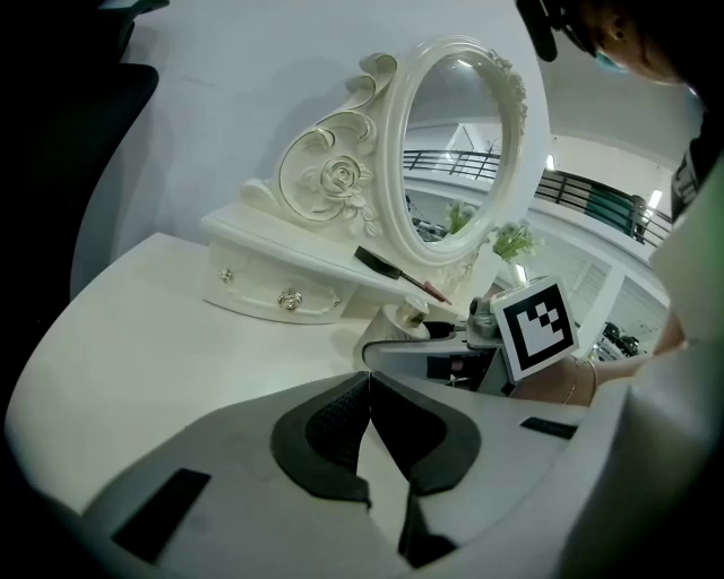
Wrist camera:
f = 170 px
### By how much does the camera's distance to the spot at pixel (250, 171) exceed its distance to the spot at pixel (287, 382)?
9.4 centimeters

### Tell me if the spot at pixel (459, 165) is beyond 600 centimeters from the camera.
No

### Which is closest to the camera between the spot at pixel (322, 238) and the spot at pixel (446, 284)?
The spot at pixel (322, 238)

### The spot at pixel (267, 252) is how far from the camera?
12.5 centimeters

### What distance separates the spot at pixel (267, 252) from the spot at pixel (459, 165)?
464.5 centimeters

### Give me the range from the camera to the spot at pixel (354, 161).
21.8 centimeters

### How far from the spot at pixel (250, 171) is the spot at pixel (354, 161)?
17.8 centimeters

